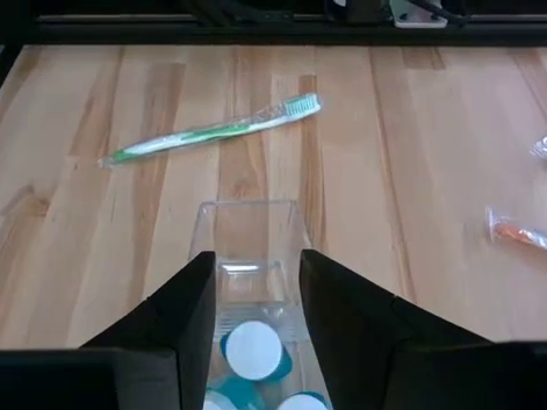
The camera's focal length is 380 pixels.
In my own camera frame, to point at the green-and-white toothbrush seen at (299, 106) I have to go up.
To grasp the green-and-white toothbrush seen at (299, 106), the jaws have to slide right.
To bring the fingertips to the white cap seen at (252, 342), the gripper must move 1 mm to the left, 48 mm down and 27 mm forward.
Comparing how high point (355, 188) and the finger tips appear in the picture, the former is higher.
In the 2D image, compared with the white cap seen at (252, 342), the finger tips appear higher.
